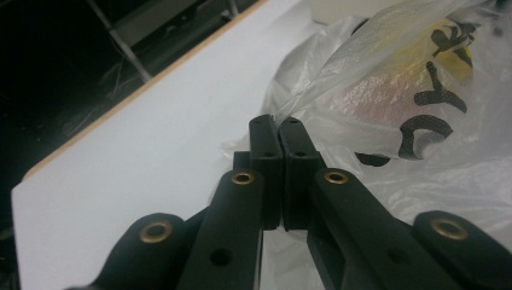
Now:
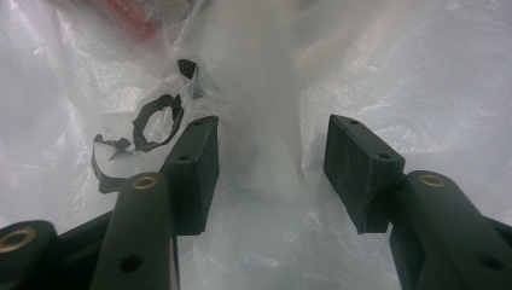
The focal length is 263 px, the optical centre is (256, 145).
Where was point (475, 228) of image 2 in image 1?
on the gripper
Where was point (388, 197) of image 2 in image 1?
on the gripper
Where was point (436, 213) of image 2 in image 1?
on the gripper
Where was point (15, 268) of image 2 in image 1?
on the gripper
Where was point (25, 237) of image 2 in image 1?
on the gripper
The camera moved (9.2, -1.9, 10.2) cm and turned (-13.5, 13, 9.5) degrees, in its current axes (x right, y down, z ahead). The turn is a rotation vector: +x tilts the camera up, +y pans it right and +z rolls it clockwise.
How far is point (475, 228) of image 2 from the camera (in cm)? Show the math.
Same point in image 1: it moves with the camera, so can't triangulate
Estimated depth ≈ 5.6 cm
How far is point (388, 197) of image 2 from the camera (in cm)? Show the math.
Same point in image 1: it moves with the camera, so can't triangulate
Estimated depth ≈ 7.8 cm
